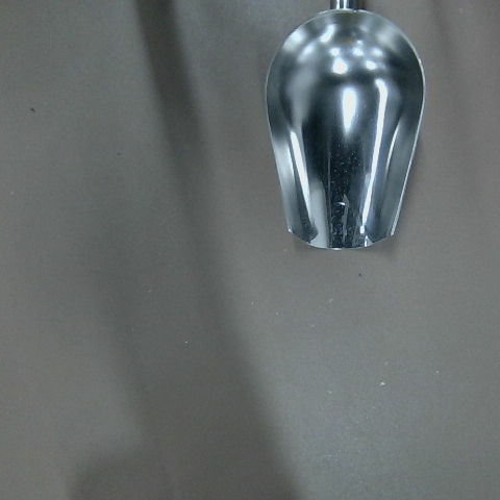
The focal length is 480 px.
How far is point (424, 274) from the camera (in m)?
0.34
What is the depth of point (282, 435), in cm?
34.4
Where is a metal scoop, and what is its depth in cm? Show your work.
Location: (346, 75)
Opposite edges: (270, 124), (419, 124)
Size in pixels = 419 - 270 = 149 px
Actual size ≈ 9.1 cm
Distance = focal length * actual size / size in pixels = 480 * 9.1 / 149 = 29.3 cm
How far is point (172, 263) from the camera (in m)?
0.34
